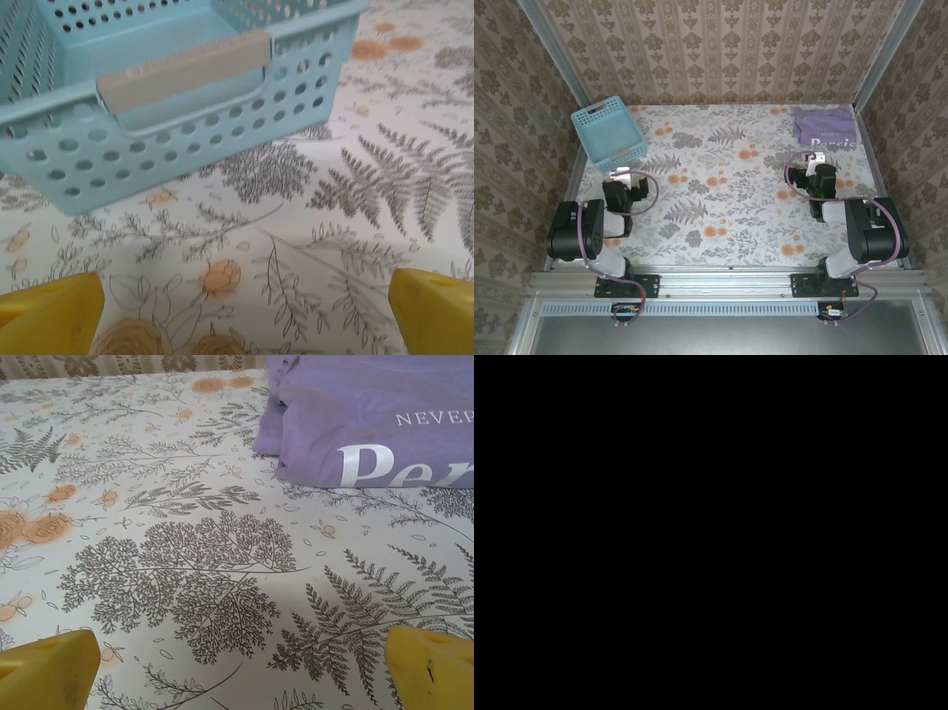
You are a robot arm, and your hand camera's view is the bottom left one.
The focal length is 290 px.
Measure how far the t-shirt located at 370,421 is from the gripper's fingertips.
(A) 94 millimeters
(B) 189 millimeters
B
